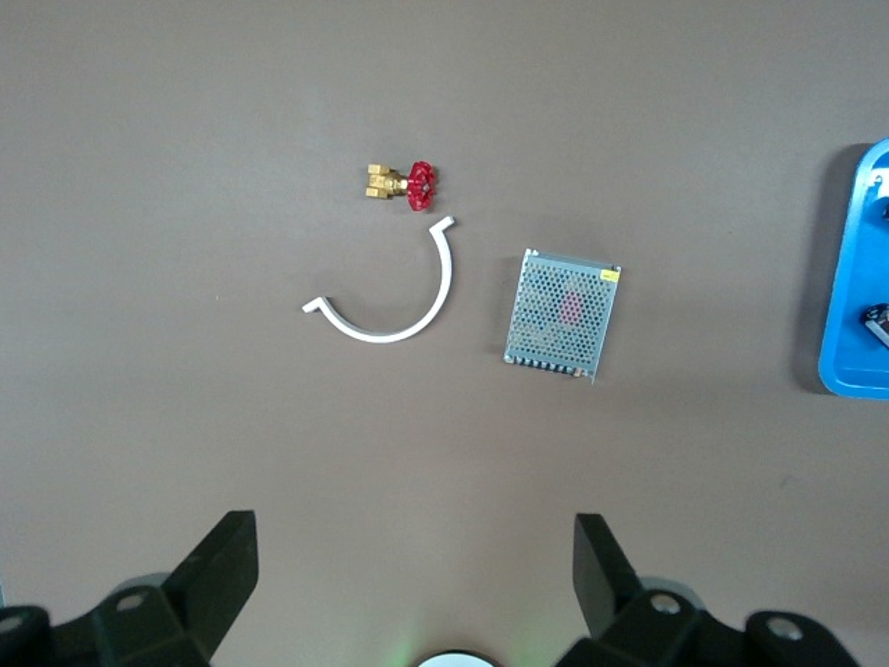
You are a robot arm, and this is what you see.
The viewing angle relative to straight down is 12 deg.
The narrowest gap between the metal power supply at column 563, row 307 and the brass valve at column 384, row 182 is 144 millimetres.
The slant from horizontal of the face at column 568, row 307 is 4 deg.
